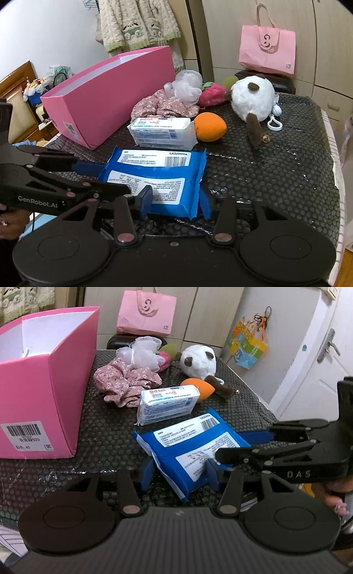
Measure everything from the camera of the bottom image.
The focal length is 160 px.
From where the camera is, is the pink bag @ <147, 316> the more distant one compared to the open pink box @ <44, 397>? Yes
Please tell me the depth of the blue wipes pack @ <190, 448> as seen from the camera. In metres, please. About 0.168 m
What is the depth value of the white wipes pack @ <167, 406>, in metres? About 0.196 m
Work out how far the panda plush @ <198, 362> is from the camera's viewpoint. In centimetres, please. About 28.6 cm
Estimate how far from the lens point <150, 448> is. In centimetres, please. About 15.4 cm
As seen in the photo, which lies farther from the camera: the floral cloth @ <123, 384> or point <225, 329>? Point <225, 329>
